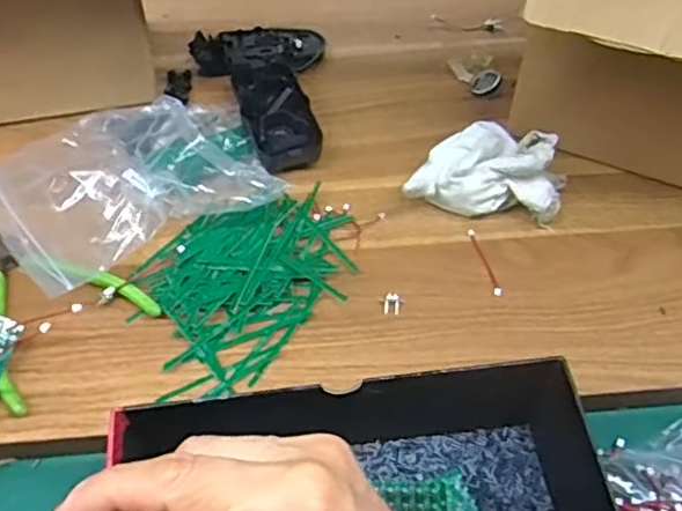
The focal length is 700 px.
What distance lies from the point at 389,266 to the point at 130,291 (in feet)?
0.573

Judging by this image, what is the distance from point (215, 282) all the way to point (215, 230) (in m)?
0.047

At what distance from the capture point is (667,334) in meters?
0.458

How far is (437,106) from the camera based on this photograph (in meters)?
0.590

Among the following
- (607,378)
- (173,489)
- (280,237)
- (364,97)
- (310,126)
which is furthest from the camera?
(364,97)

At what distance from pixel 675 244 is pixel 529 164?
0.413ft

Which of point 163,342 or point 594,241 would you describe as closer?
point 163,342

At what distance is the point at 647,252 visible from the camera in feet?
1.635

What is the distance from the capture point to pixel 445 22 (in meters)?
0.658

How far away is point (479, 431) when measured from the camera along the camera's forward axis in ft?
1.421

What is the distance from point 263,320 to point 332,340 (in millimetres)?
47

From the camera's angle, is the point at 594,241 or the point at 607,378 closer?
the point at 607,378

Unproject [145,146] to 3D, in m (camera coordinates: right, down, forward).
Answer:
(-0.141, -0.079, 0.506)

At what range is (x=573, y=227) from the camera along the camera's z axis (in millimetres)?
510

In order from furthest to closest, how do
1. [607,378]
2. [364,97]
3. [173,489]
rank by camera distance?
[364,97] > [607,378] > [173,489]

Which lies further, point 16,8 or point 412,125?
point 412,125

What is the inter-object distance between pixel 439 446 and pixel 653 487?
125 mm

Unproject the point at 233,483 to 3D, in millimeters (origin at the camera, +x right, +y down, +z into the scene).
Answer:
(-33, 70, 214)

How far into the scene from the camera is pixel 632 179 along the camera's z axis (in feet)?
1.763

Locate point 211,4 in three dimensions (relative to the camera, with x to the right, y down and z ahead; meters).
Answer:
(-0.126, -0.246, 0.686)

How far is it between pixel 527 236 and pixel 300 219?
0.535 ft

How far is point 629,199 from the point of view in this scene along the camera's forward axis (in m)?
0.526

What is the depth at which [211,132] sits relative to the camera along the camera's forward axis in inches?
22.03
